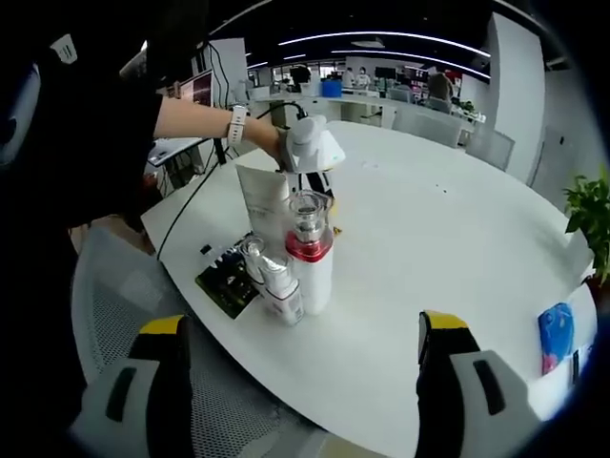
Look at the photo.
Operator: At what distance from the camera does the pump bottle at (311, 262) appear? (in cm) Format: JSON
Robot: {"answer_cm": 17.4}
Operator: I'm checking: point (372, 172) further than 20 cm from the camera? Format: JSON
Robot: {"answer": true}
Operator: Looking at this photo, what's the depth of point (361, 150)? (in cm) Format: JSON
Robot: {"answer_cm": 68.9}
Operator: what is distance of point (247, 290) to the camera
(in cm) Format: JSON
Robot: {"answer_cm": 28.2}
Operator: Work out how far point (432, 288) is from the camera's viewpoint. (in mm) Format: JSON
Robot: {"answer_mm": 257}
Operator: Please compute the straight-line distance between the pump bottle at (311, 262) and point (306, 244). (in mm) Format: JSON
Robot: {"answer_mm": 17}
